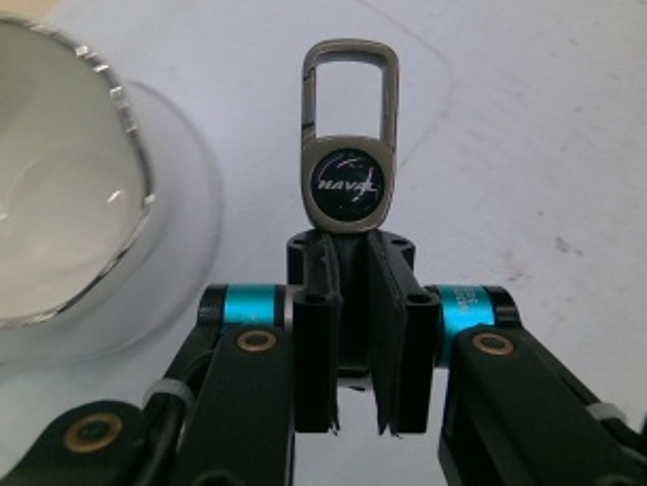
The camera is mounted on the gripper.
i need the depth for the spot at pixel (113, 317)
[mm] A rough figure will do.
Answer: 241
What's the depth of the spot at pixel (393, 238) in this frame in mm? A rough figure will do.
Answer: 123
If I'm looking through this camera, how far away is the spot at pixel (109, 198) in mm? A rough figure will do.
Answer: 249
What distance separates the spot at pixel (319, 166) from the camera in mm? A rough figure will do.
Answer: 120
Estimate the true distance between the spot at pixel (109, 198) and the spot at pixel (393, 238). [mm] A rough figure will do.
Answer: 187
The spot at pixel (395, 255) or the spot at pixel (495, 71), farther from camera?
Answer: spot at pixel (495, 71)
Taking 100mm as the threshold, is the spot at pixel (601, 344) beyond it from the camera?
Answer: yes
